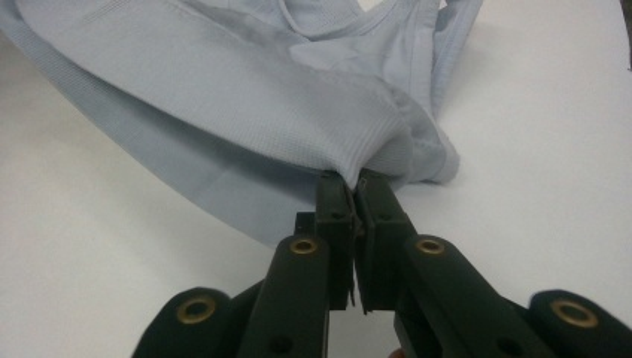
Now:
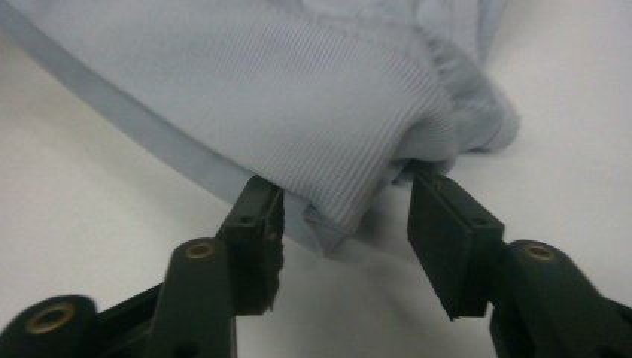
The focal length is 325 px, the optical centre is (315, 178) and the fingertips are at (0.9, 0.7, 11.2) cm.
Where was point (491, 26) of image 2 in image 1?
[442, 85]
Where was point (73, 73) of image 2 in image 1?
[94, 103]
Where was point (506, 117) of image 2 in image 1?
[448, 154]
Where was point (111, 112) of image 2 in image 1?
[122, 138]
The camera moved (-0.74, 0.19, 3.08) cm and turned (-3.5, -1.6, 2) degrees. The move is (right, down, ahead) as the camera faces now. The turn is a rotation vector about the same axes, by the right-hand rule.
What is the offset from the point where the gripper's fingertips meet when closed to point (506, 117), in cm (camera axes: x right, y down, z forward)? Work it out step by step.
Same point in image 1: (448, 154)
Lens distortion: small
With the camera's turn undone = (448, 154) rotated by (3.5, 1.6, -2) degrees = (458, 129)
Parallax in x = 458 - 506 = -48 px
Pixels from centre = 458 - 315 = 143 px
Depth = (focal length * move right - pixels from centre * move ahead) / parallax = (325 * (-0.74) - 143 * 3.08) / (-48) = (-240.5 - 440.44) / (-48) = -680.94 / (-48) = 14.2 cm
Right of the camera = (x - centre x) * depth / focal length = (506 - 315) * 14.2 / 325 = 8.3 cm
Down from the camera = (y - centre y) * depth / focal length = (117 - 178) * 14.2 / 325 = -2.7 cm
From the fingertips = (right, down, depth) - fingertips = (8.3, -2.7, 14.2) - (0.9, 0.7, 11.2) = (7.4, -3.4, 3.0) cm
If I closed now, would that point be between the fingertips? no
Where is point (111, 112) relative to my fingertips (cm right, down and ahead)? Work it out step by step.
Same point in image 1: (122, 138)
Lens distortion: small
With the camera's turn undone = (122, 138) rotated by (3.5, 1.6, -2) degrees = (131, 125)
Parallax in x = 131 - 111 = 20 px
Pixels from centre = 131 - 315 = -184 px
Depth = (focal length * move right - pixels from centre * move ahead) / parallax = (325 * (-0.74) - (-184) * 3.08) / 20 = (-240.5 - (-566.72)) / 20 = 326.22 / 20 = 16.3 cm
Right of the camera = (x - centre x) * depth / focal length = (111 - 315) * 16.3 / 325 = -10.2 cm
Down from the camera = (y - centre y) * depth / focal length = (112 - 178) * 16.3 / 325 = -3.3 cm
From the fingertips = (right, down, depth) - fingertips = (-10.2, -3.3, 16.3) - (0.9, 0.7, 11.2) = (-11.1, -4.0, 5.1) cm
If I closed now, would that point be between the fingertips? no
